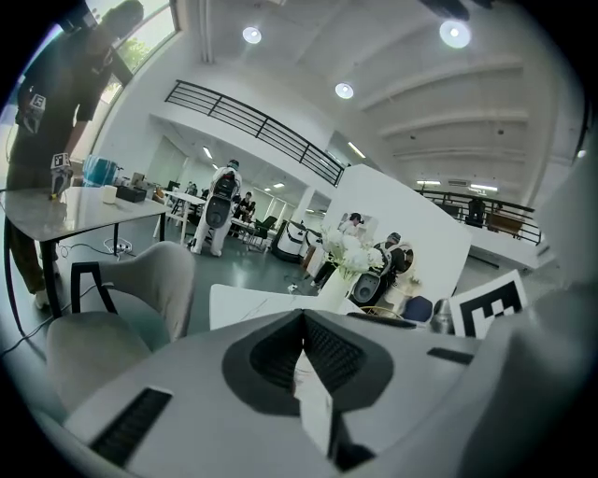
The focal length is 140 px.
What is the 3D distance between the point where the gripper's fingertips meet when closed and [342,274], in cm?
29.9

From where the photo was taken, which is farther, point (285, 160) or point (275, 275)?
point (285, 160)

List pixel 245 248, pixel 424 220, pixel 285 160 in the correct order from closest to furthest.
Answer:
1. pixel 424 220
2. pixel 245 248
3. pixel 285 160

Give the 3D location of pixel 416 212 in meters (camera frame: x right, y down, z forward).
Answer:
(2.282, -0.533, 2.247)

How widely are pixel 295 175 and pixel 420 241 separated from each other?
3672mm

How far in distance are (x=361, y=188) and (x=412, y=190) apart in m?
1.472

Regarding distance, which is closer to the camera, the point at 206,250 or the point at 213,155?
the point at 206,250

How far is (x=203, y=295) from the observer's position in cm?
127.9

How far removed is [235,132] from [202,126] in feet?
3.166

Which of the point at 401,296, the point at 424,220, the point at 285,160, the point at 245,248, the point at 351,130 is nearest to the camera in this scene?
the point at 401,296

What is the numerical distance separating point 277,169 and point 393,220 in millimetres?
3485

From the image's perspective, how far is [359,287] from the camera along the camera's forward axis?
1853 millimetres

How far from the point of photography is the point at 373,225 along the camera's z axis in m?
2.956

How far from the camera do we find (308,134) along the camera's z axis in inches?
160.49

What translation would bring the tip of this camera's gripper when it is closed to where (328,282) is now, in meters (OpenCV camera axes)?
(0.081, 0.075, 0.297)

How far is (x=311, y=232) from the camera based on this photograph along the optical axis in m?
4.072

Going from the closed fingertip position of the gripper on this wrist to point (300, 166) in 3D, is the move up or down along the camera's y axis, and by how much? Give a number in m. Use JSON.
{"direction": "up", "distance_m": 2.338}

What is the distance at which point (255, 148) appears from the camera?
348.1 centimetres

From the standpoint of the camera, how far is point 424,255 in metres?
1.947

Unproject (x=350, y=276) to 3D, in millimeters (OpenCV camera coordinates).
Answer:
(146, 105, 375)

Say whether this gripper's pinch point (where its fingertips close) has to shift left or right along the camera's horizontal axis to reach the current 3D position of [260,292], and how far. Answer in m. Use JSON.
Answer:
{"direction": "left", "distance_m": 0.138}

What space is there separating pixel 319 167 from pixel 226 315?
5.057 m

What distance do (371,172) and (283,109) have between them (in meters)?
3.389

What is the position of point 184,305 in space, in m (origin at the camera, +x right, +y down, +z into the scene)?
(-0.300, 0.174, 0.290)

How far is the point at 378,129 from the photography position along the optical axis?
469.8 centimetres

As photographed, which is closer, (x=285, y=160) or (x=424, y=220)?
(x=424, y=220)

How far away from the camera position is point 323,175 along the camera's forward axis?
15.882 feet
